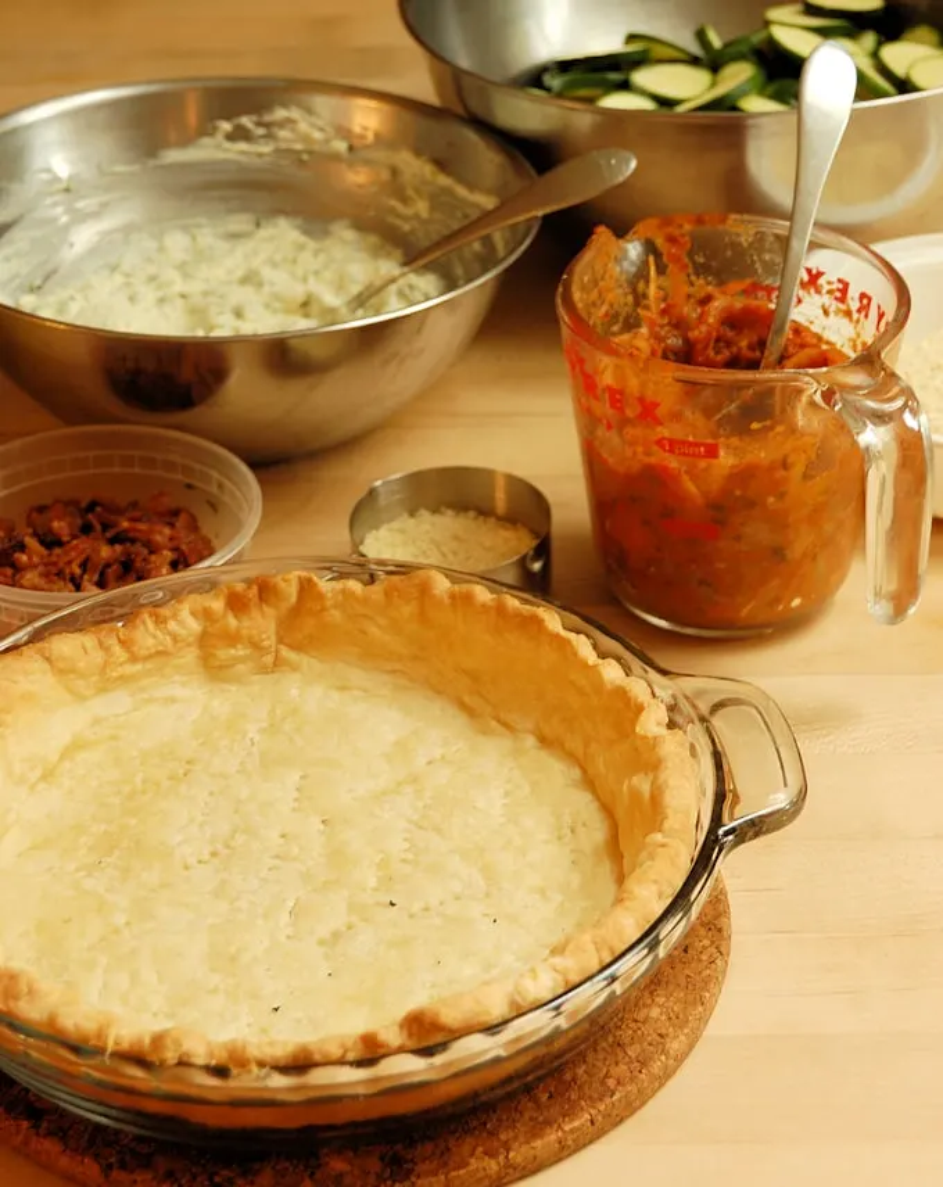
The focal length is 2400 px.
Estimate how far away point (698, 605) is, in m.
0.885
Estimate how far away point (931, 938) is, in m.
0.783
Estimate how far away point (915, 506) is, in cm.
81.9
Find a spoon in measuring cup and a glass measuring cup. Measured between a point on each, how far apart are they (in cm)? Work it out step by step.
Spoon in measuring cup: at (810, 169), depth: about 85.9 cm
Glass measuring cup: at (745, 436), depth: about 84.5 cm
Offset across the image: about 9.9 cm
Depth offset = 85.9 - 84.5 = 1.4 cm
Straight-line distance = sqrt(offset across the image^2 + depth offset^2) = sqrt(9.9^2 + 1.4^2) = 10.0 cm
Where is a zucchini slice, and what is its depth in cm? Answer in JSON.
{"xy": [601, 61], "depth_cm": 110.7}
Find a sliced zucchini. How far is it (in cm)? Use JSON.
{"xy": [727, 88], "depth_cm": 106.9}
